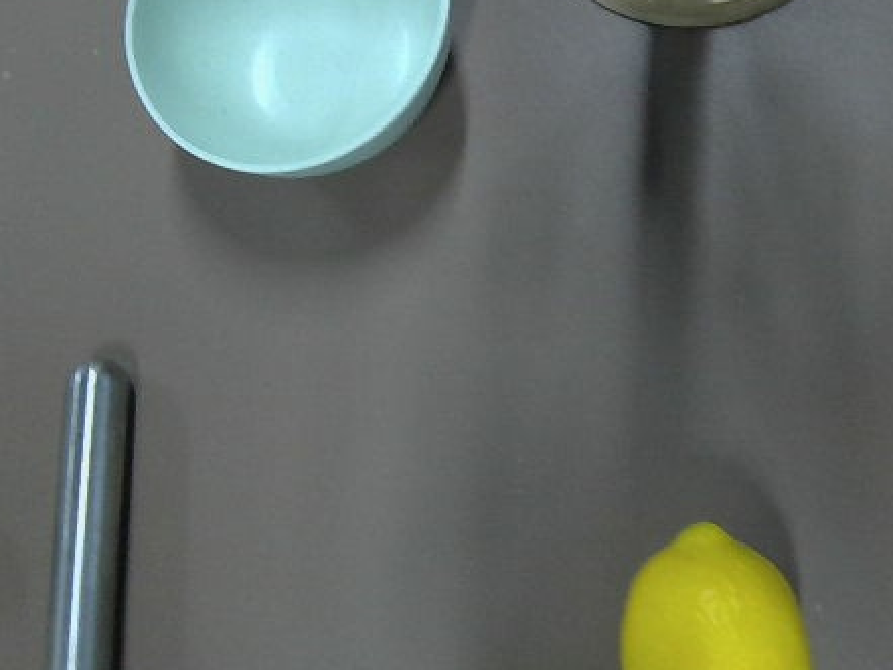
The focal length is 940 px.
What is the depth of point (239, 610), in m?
0.38
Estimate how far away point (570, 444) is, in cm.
37.6
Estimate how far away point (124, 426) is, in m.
0.40
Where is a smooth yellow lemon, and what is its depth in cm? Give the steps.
Pixel: (715, 638)
Opposite edges: (620, 636), (804, 636)
Span in the image = 804 - 620 = 184 px
True span: about 6.0 cm
Depth = focal length * true span / span in the image = 940 * 6.0 / 184 = 30.7 cm
